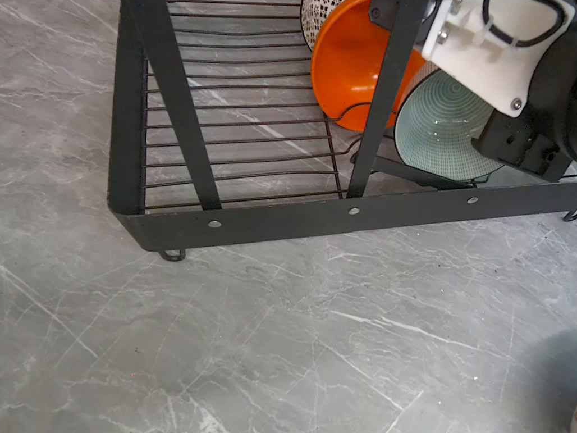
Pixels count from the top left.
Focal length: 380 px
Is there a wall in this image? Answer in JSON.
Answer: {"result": false}
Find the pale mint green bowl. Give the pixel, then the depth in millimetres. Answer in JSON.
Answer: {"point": [439, 128], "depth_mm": 271}
